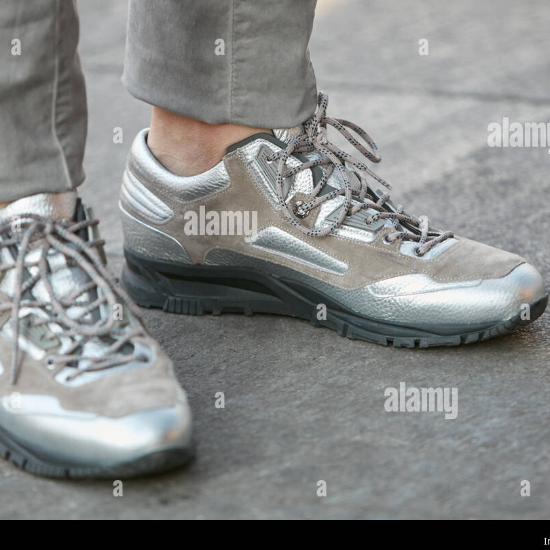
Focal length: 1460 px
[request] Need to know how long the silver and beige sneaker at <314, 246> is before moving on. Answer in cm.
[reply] 28.1
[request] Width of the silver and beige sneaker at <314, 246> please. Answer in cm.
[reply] 12.7
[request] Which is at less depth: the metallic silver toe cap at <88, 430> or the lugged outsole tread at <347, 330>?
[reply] metallic silver toe cap
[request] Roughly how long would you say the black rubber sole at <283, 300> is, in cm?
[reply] 28.0
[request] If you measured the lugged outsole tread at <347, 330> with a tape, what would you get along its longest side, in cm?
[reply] 27.5
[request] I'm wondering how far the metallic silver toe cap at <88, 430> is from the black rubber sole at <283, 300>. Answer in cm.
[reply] 22.1
